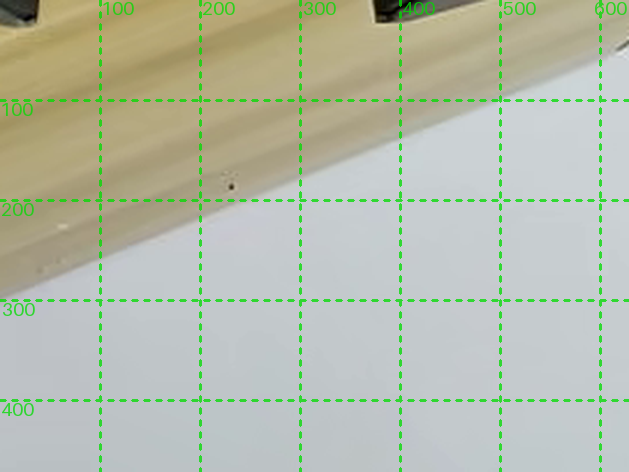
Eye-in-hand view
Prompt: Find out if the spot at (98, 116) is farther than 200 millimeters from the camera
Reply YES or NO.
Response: YES

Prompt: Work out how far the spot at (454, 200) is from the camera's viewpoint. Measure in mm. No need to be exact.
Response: 624

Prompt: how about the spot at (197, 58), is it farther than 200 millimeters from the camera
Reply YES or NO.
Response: YES

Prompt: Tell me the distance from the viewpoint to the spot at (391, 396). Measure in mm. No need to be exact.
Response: 592

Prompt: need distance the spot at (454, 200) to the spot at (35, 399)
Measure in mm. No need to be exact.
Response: 385

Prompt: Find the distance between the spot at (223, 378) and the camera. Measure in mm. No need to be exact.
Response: 596

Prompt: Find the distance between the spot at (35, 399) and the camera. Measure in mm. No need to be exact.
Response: 591

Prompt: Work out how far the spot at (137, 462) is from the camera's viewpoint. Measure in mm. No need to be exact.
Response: 583

